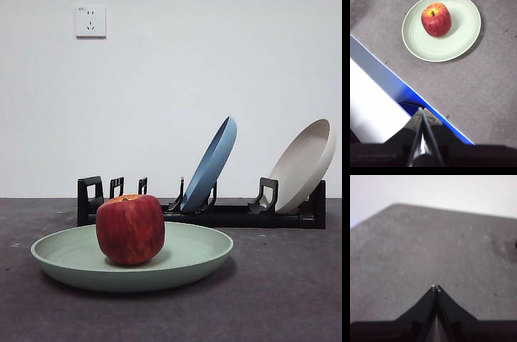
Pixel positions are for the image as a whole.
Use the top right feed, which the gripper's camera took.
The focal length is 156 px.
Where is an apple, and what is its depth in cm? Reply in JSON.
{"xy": [436, 19], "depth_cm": 35.8}
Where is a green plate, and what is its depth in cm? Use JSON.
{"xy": [455, 45], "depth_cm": 39.7}
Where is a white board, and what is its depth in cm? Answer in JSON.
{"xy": [350, 94], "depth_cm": 42.8}
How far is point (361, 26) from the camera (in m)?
0.489
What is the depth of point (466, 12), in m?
0.410
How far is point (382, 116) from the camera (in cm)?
39.0
